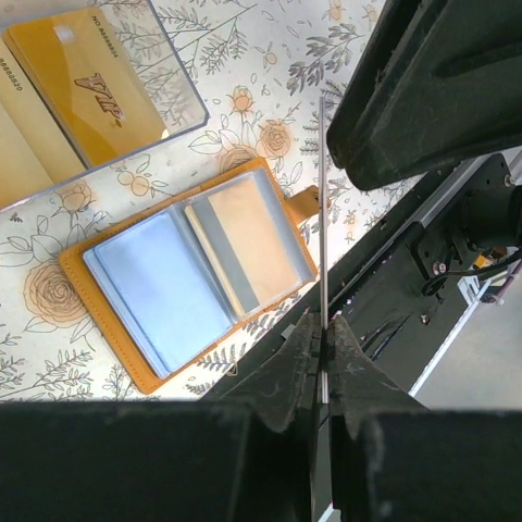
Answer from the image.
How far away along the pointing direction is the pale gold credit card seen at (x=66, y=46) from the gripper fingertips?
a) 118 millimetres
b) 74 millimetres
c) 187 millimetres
c
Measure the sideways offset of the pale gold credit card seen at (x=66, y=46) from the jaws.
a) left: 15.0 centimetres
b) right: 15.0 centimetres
a
